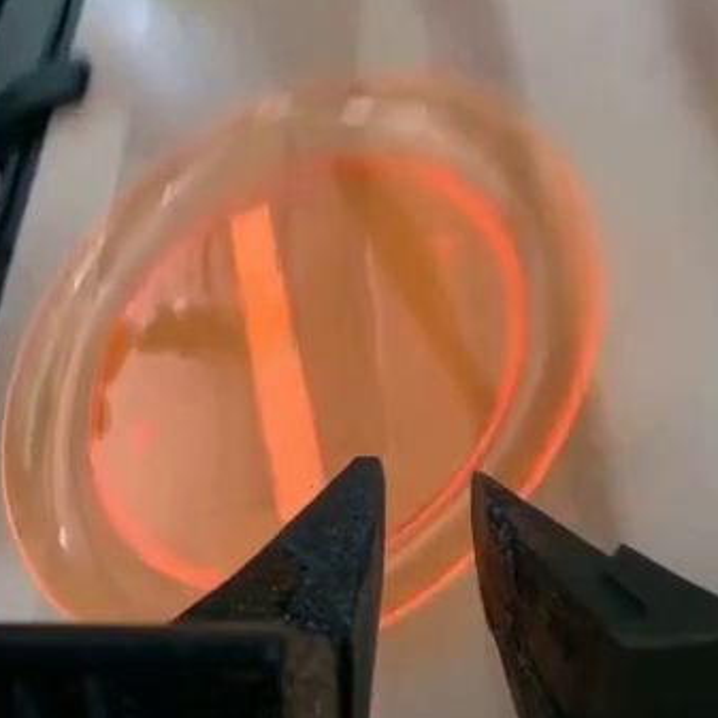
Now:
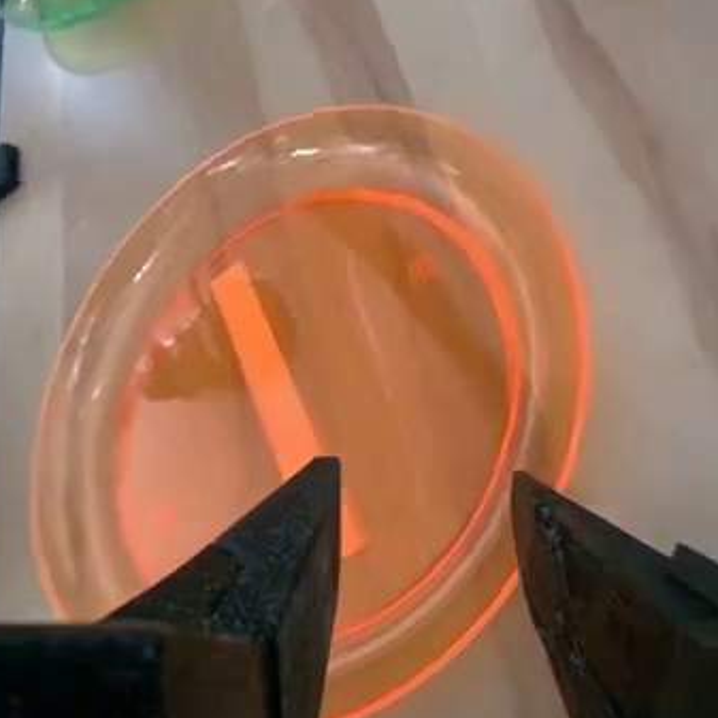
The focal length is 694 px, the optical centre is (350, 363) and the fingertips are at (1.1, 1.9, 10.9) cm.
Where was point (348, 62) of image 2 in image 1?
[457, 37]
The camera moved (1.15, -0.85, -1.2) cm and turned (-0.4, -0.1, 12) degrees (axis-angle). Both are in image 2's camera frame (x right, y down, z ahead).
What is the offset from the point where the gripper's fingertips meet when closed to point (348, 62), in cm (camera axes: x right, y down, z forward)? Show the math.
Match in image 1: (457, 37)
Lens distortion: small
With the camera's turn undone = (457, 37) rotated by (0.4, 0.1, -12) degrees = (388, 16)
Shift in y = 16 - 62 = -46 px
Pixels from centre = 16 - 363 = -347 px
Depth = (focal length * move down - pixels from centre * move ahead) / shift = (694 * (-0.85) - (-347) * (-1.2)) / (-46) = (-589.9 - 416.4) / (-46) = -1006.3 / (-46) = 21.9 cm
Right of the camera = (x - centre x) * depth / focal length = (348 - 350) * 21.9 / 694 = -0.1 cm
Down from the camera = (y - centre y) * depth / focal length = (62 - 363) * 21.9 / 694 = -9.5 cm
Offset = (right, down, depth) - fingertips = (-0.1, -9.5, 21.9) - (1.1, 1.9, 10.9) = (-1.2, -11.4, 11.0) cm
Between the fingers? no
